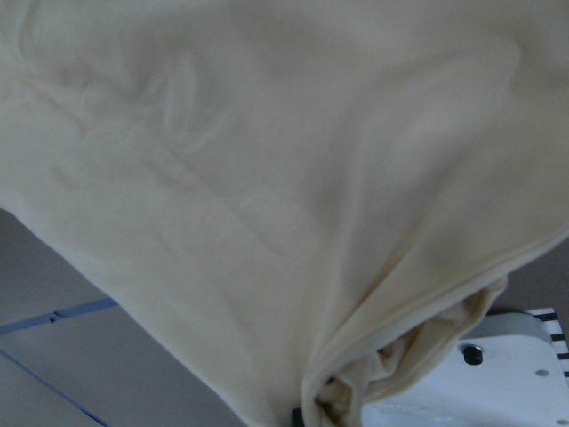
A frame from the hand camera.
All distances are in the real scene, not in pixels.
Operator: Distance from pixel (99, 356) to pixel (242, 24)?
Robot: 0.349m
Operator: Pixel (242, 24) and pixel (99, 356): which one is nearer to the camera?
Robot: Pixel (242, 24)
Operator: Could you check if pixel (243, 333) is closer to the camera than 0.1m? (yes/no)
Robot: No
Operator: Relative to the camera, is pixel (46, 327) nearer than pixel (70, 54)? (yes/no)
Robot: No
Operator: From this vantage point, how far off is pixel (345, 205)?
Robot: 0.188m
Operator: What is the distance between pixel (243, 333) and pixel (46, 327), measured point to point?
Robot: 0.280m
Operator: How far off is pixel (284, 367) from whoever took this picture?
Robot: 0.176m
Operator: How far is pixel (284, 367) from pixel (345, 205)?
Robot: 0.076m
